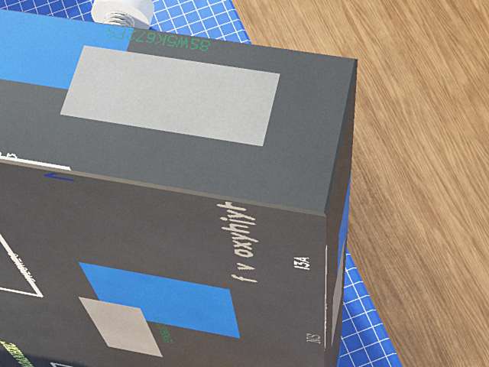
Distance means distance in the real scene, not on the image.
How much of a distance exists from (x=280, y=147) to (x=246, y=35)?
382 mm

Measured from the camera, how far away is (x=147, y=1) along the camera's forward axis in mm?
623

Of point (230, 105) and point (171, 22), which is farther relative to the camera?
point (171, 22)

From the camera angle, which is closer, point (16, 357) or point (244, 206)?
point (244, 206)

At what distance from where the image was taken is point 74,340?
42.1 cm

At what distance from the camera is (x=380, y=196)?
4.559ft

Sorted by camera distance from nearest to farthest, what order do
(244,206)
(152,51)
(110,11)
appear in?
(244,206), (152,51), (110,11)

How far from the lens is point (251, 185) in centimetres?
26.4

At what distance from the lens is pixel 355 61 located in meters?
0.280

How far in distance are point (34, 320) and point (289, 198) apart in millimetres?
184

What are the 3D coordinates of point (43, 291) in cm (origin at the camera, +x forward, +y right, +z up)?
(37.0, -7.6, -4.1)

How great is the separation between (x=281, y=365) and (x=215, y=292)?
0.235ft

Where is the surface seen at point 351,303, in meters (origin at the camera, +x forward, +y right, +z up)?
(0.551, 0.060, -0.067)

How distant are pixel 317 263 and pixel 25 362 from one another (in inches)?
9.23

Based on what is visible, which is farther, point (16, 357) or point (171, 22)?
point (171, 22)

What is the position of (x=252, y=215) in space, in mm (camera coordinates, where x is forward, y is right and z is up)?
(268, 2, -9)

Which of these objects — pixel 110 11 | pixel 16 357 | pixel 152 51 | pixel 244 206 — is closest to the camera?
pixel 244 206

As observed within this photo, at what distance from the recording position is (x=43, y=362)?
0.467m

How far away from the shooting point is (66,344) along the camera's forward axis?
430 millimetres

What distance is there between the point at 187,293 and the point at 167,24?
34.4 cm

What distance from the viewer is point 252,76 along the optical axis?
0.918 ft

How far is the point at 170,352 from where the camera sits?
405mm

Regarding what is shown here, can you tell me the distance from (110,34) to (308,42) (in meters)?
1.249
